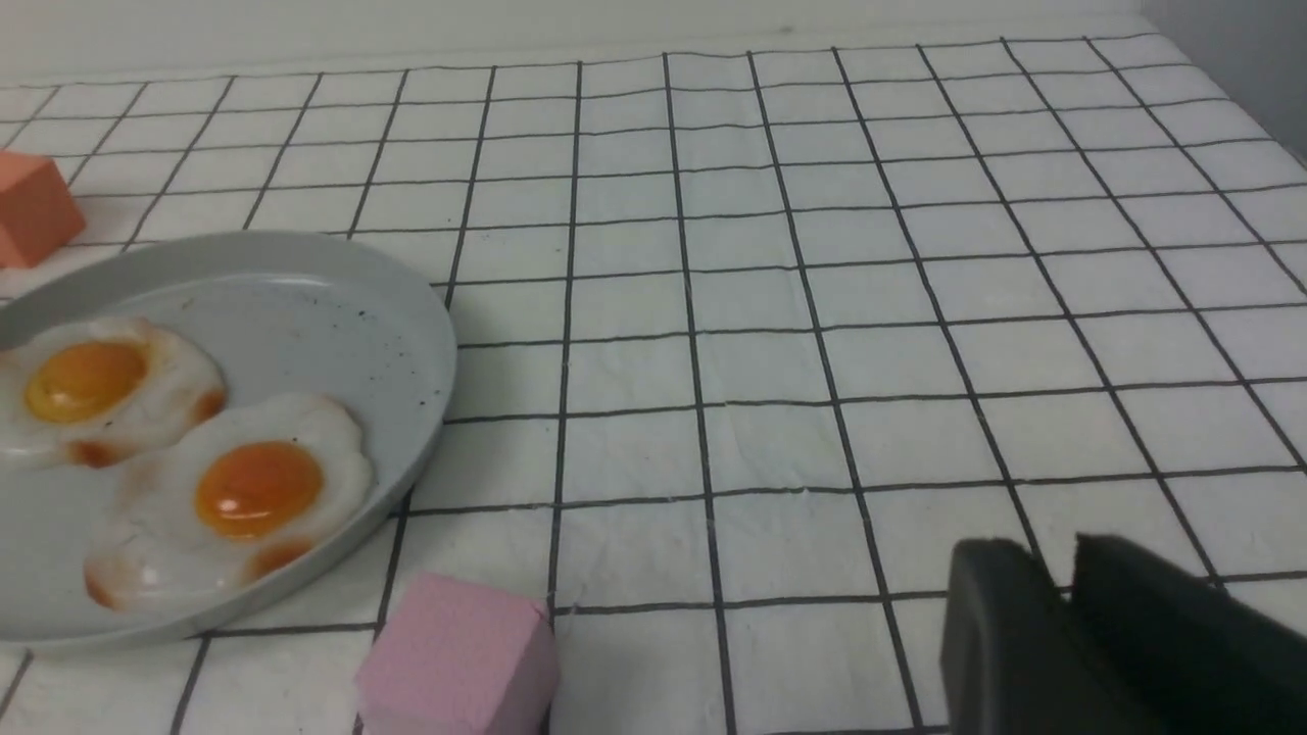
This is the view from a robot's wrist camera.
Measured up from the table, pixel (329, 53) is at 0.0 cm.
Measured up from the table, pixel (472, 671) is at 3.4 cm.
